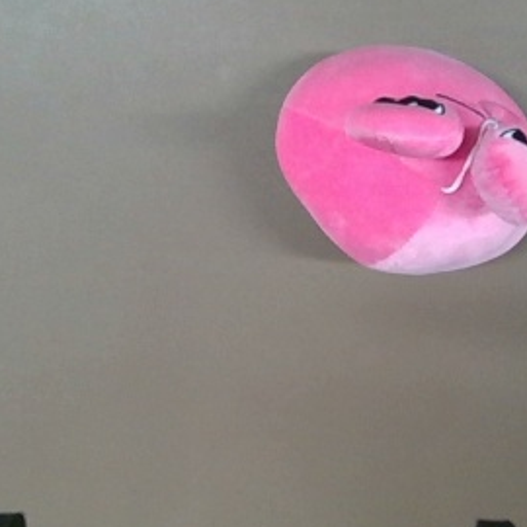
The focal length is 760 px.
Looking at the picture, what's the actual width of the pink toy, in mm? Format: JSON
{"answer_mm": 171}
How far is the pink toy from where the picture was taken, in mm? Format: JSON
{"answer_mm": 396}
